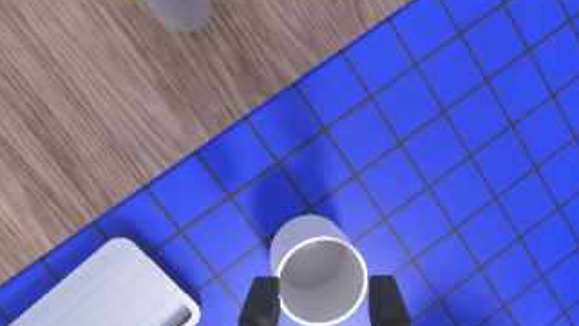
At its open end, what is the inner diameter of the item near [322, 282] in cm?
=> about 4cm
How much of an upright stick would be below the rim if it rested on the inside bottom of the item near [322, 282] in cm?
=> about 4cm
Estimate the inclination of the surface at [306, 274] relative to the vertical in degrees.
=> about 90°
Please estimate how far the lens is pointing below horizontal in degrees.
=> about 81°
